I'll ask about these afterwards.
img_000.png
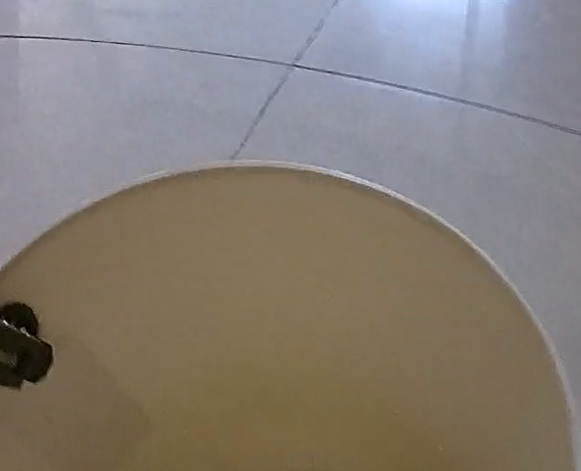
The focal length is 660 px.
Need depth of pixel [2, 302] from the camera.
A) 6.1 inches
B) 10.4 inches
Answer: B
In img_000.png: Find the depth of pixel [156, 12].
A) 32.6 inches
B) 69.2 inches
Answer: A
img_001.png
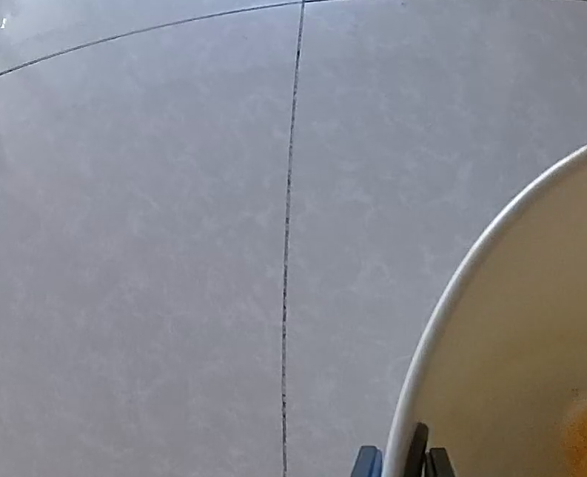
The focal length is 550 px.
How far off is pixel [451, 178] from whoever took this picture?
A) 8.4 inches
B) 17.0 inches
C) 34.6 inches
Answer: B
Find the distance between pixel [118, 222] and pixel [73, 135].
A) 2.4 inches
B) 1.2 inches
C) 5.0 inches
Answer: C
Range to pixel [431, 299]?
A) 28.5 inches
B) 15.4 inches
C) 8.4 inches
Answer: B
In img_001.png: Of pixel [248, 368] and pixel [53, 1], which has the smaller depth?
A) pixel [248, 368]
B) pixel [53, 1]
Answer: A
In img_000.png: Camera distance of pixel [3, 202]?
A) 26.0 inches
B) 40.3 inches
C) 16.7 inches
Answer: A
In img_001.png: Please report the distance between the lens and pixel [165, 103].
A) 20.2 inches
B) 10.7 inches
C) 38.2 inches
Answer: A
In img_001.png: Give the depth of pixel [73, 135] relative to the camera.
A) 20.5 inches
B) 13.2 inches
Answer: A
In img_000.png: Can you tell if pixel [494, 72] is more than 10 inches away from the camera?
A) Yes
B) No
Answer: A
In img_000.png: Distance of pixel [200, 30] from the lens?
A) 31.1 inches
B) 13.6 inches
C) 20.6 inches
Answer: A
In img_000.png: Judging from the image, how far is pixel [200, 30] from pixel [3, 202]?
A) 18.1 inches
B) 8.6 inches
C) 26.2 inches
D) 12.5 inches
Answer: D
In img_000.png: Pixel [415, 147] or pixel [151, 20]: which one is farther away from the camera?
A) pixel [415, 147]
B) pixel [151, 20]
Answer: B
